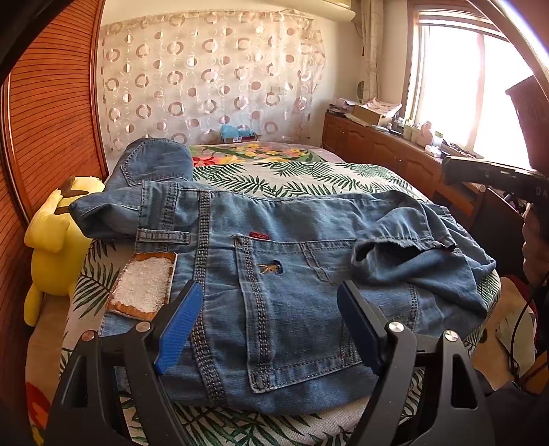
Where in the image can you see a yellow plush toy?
(55, 247)

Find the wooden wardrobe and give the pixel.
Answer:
(51, 103)

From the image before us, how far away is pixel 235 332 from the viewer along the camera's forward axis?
12.5cm

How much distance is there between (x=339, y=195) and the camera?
11.64 inches

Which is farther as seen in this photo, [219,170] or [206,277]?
[219,170]

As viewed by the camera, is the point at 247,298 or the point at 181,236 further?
the point at 181,236

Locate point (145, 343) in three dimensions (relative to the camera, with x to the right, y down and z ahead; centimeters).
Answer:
(-4.5, 4.1, 6.0)

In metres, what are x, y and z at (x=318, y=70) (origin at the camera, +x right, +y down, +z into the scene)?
(0.509, -1.654, 1.696)

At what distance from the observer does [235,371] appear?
0.111 metres

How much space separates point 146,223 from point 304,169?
35.0 cm

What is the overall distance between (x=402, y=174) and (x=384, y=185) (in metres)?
1.178

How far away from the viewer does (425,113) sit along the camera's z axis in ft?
4.407

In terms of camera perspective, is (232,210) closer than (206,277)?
No

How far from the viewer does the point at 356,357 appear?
127mm

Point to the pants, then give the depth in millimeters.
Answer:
[275, 247], 207 millimeters

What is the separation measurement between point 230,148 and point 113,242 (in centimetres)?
122.2

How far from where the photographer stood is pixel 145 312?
0.433 ft

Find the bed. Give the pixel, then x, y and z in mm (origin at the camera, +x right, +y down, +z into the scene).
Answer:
(309, 175), at (81, -113, 422)

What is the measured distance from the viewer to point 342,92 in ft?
6.325

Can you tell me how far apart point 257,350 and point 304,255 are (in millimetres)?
104

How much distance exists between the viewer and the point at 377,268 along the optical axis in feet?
0.590
